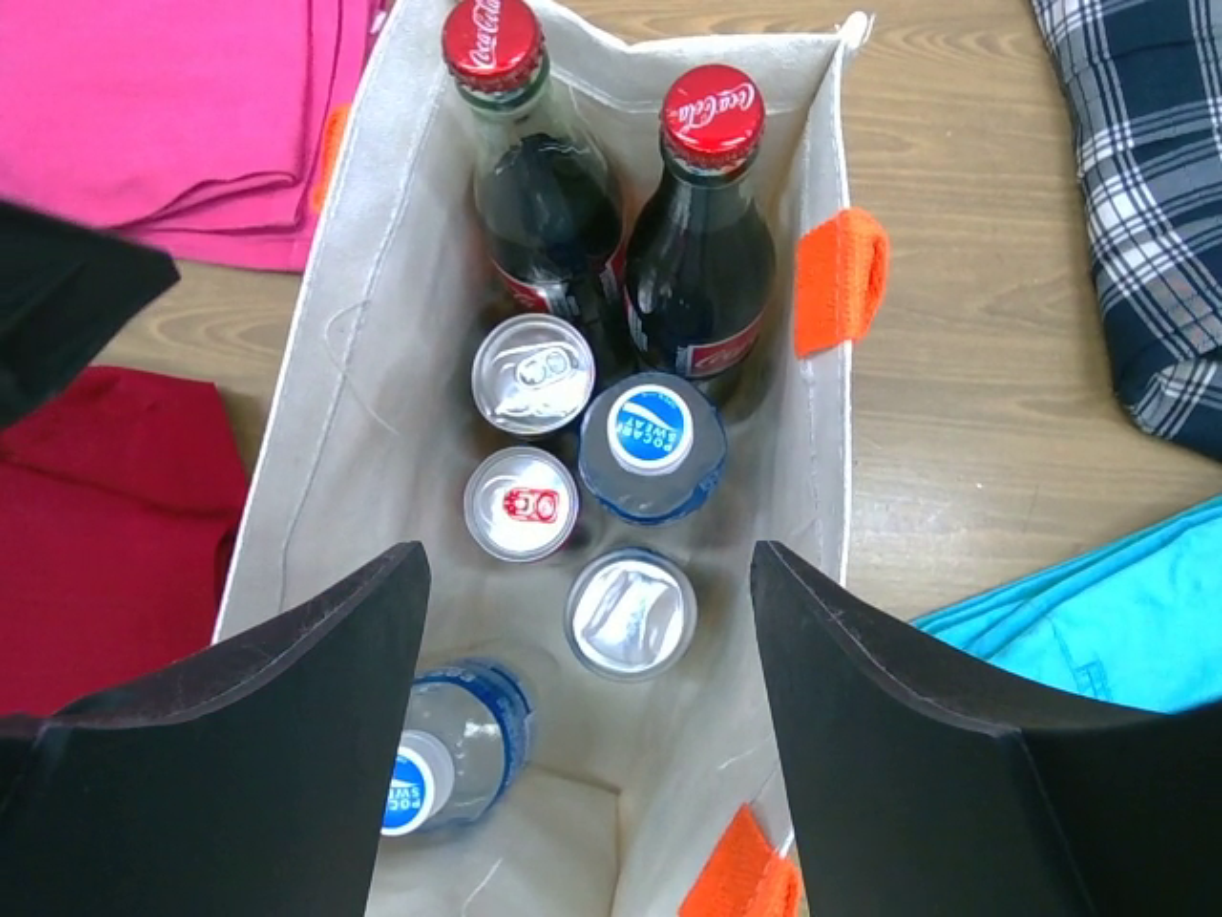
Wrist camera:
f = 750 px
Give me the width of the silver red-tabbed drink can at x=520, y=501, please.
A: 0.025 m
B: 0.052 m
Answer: B: 0.052 m
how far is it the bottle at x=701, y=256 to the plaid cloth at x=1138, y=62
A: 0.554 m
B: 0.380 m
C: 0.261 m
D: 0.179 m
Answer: B: 0.380 m
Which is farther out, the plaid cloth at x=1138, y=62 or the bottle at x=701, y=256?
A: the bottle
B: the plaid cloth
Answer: B: the plaid cloth
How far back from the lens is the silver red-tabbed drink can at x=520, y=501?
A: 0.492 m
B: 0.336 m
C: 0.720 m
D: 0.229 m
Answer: B: 0.336 m
